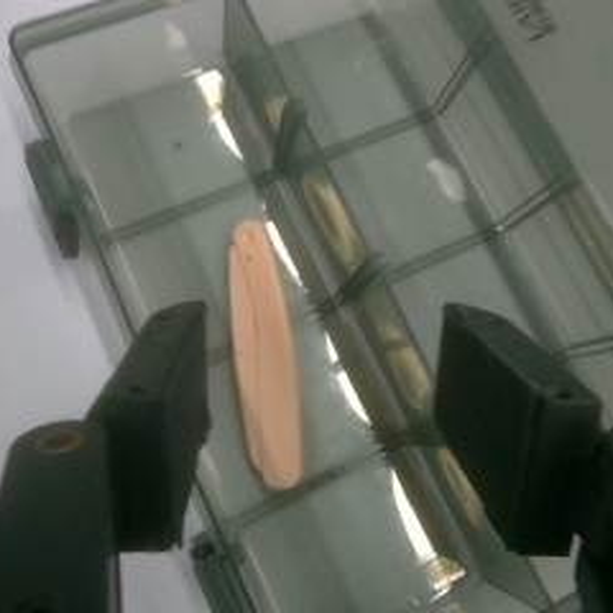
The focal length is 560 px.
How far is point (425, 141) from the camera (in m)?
0.20
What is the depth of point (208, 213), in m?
0.18
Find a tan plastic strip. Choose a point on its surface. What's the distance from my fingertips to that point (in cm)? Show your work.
Where the fingertips would meet: at (316, 338), depth ≈ 11.2 cm
Tan plastic strip: at (264, 351), depth ≈ 16.6 cm
Forward = object depth - fingertip depth = 16.6 - 11.2 = 5.4 cm
Right of the fingertips ≈ -1.1 cm
Down from the fingertips ≈ 0.7 cm
Distance = sqrt(forward^2 + right^2 + down^2) = sqrt(5.4^2 + (-1.1)^2 + 0.7^2) = 5.6 cm
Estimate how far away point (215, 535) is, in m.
0.14
